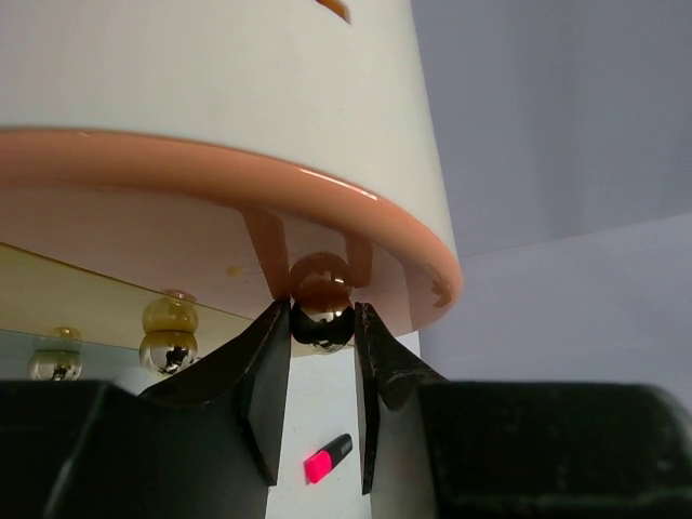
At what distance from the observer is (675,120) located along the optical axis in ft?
1.992

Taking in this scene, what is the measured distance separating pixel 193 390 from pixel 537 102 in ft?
2.037

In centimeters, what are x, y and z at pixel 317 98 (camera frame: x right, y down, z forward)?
(-0.5, -3.6, 9.3)

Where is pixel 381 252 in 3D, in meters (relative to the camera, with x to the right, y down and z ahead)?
(0.011, -0.003, 0.109)

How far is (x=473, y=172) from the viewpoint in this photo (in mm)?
710

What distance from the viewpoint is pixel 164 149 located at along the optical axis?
0.074 metres

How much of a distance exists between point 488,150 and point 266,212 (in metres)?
0.643

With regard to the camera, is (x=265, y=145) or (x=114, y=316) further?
(x=114, y=316)

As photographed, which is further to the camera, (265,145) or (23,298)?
(23,298)

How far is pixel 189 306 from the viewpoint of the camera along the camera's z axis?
15.3cm

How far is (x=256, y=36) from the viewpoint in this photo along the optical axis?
0.287ft

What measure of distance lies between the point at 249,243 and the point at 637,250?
1.000 metres

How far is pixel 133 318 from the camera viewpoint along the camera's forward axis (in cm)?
16.7

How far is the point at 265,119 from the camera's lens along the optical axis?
8.4cm

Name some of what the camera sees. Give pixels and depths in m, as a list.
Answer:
- small round orange drawer knob [321,328]: 0.135 m

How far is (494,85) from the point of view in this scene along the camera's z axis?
1.766 feet

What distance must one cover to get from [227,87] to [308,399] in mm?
473

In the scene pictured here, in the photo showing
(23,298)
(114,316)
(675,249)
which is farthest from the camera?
(675,249)
